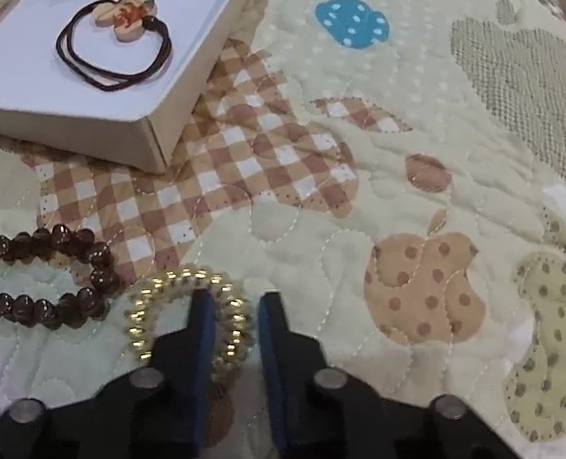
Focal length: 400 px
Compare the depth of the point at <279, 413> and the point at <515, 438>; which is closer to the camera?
The point at <279, 413>
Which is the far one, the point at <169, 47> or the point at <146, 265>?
The point at <169, 47>
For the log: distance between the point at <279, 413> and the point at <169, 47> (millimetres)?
159 mm
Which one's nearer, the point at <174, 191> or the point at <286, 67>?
The point at <174, 191>
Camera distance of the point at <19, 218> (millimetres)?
134 mm
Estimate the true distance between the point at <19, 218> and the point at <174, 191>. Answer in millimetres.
68 mm
